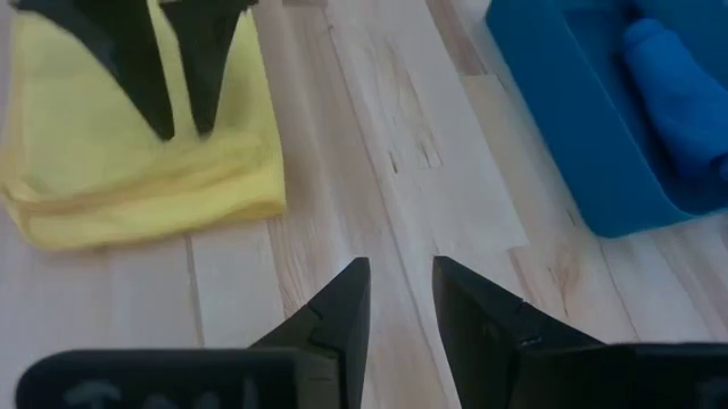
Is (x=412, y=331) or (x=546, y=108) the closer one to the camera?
(x=412, y=331)

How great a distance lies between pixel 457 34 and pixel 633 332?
0.271 metres

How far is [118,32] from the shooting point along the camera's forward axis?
162 millimetres

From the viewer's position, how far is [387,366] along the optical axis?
20.6 cm

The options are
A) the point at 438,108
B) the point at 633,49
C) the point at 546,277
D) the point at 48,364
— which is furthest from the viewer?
the point at 633,49

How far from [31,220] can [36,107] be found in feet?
0.239

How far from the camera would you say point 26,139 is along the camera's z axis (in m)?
0.210

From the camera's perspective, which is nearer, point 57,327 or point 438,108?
point 57,327

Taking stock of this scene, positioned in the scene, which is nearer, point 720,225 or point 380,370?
point 380,370

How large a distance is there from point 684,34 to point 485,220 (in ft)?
0.937

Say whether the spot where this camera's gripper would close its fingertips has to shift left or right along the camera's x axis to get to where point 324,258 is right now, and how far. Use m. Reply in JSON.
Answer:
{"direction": "left", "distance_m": 0.034}

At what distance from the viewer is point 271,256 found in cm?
21.7

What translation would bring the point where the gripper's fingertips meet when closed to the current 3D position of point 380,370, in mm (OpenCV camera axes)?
(-1, 73, 95)

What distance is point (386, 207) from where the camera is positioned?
0.246 meters

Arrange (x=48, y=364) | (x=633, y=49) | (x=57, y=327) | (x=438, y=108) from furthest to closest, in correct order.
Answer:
(x=633, y=49) > (x=438, y=108) > (x=57, y=327) > (x=48, y=364)

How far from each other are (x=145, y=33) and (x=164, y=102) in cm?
3.2

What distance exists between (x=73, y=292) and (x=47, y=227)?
0.126 feet

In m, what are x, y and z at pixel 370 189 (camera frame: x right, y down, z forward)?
(0.005, -0.011, 0.249)

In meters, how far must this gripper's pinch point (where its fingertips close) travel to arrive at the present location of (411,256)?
0.129

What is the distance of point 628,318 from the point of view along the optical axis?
252mm

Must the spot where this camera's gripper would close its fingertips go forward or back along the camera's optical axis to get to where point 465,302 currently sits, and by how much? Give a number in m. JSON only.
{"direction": "back", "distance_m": 0.031}

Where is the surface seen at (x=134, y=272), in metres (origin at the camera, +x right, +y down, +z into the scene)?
(-0.124, 0.036, 0.199)

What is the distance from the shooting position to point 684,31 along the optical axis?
0.341 metres

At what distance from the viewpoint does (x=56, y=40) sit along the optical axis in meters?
0.233

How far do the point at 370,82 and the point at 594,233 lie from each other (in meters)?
0.204

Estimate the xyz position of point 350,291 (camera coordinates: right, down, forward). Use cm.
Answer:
(-0.3, 1.8, 8.0)

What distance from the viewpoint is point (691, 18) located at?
1.104 ft
